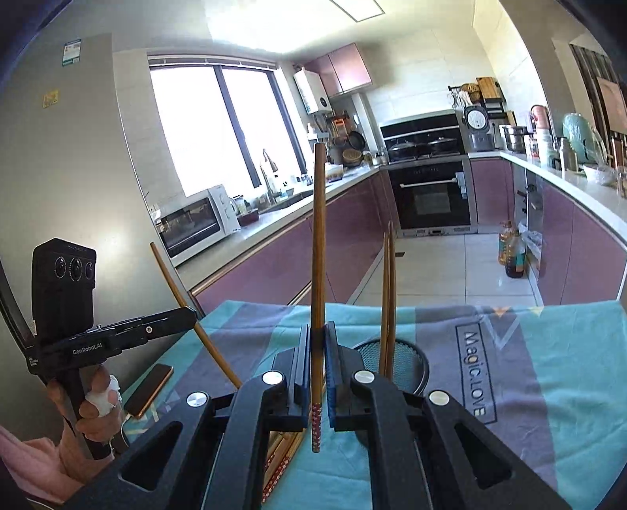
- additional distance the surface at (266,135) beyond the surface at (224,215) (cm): 100.2
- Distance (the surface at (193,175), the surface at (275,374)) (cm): 168.4
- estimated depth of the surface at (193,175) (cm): 143.5
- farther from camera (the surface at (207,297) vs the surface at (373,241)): surface at (373,241)
